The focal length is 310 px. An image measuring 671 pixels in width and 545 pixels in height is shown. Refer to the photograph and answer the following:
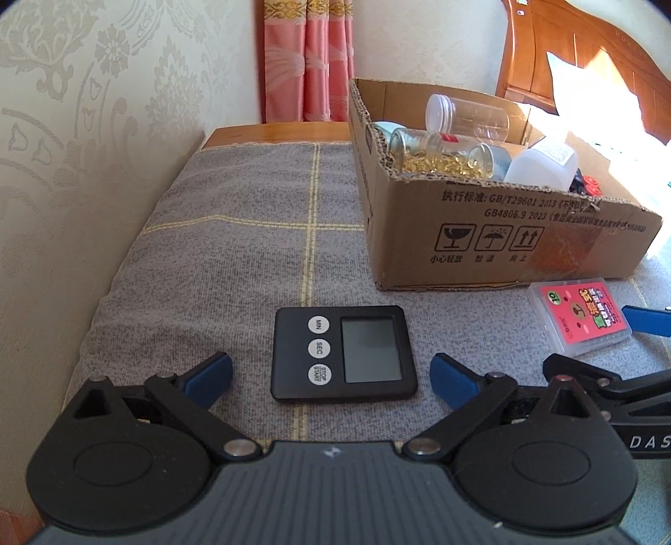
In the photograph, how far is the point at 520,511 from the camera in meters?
0.036

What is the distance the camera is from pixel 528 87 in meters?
0.937

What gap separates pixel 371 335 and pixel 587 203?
0.152 meters

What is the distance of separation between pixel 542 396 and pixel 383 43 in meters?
1.401

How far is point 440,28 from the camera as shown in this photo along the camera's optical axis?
0.940 metres

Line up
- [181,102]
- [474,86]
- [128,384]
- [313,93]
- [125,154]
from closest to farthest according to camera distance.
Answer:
[128,384], [125,154], [181,102], [313,93], [474,86]

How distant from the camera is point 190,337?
0.154 metres

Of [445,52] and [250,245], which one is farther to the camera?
[445,52]

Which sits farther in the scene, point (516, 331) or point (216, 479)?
point (516, 331)

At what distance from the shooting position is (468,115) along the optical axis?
29.2cm

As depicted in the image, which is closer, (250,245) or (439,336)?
(439,336)

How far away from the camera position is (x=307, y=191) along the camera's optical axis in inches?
9.91

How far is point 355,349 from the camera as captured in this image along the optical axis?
15.3cm

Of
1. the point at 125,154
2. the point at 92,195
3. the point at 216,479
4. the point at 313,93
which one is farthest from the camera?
the point at 313,93

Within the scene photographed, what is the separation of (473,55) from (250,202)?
4.627 feet

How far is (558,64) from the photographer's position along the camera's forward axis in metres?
0.808

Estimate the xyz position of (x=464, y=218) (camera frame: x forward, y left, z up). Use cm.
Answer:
(14.4, -6.6, 3.1)

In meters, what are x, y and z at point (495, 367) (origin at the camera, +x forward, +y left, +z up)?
(0.152, -0.091, -0.048)

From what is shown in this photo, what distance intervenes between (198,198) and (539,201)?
249 millimetres

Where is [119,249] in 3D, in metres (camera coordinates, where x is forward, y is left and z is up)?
(0.203, 0.167, 0.025)

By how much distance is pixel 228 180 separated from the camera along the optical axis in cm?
25.9

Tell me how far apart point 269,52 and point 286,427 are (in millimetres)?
801

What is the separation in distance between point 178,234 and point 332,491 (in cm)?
21.1
